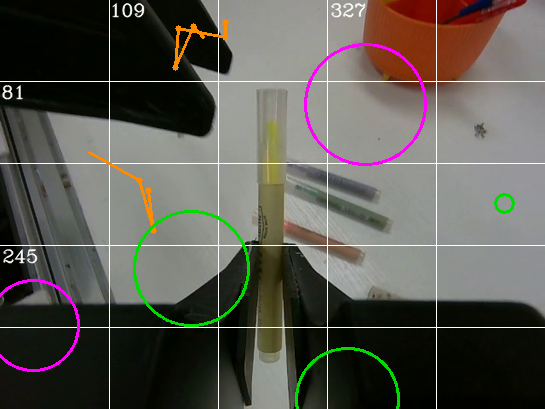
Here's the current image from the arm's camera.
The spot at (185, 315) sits 41 millimetres from the camera.
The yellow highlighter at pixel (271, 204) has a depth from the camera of 139 millimetres.
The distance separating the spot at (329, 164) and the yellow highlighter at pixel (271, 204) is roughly 252 millimetres.
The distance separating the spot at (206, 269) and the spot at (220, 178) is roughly 105 millimetres.
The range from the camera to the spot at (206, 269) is 330 millimetres.
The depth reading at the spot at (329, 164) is 377 millimetres.
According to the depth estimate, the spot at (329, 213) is 348 millimetres from the camera.
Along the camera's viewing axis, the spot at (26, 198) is 386 millimetres out.
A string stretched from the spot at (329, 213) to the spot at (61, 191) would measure 308 millimetres.
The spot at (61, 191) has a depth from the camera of 387 millimetres.
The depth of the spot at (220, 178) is 378 millimetres.
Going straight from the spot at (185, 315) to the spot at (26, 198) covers 440 millimetres.
